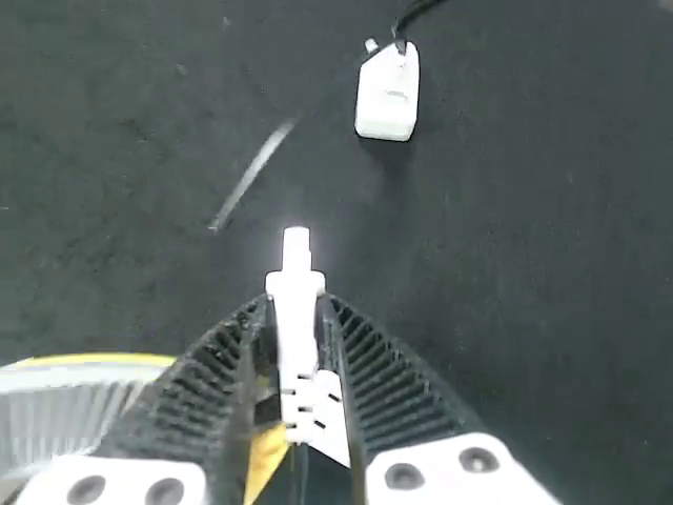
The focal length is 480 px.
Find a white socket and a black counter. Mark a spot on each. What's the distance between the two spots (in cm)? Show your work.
White socket: at (388, 94), depth: about 22.6 cm
Black counter: at (526, 264), depth: about 23.7 cm
Gap across the image: about 10.7 cm
Depth gap = 23.7 - 22.6 = 1.1 cm
Distance = sqrt(gap across the image^2 + depth gap^2) = sqrt(10.7^2 + 1.1^2) = 10.8 cm
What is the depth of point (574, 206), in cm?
24.6
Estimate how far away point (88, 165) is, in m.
0.232
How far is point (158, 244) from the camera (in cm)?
22.4
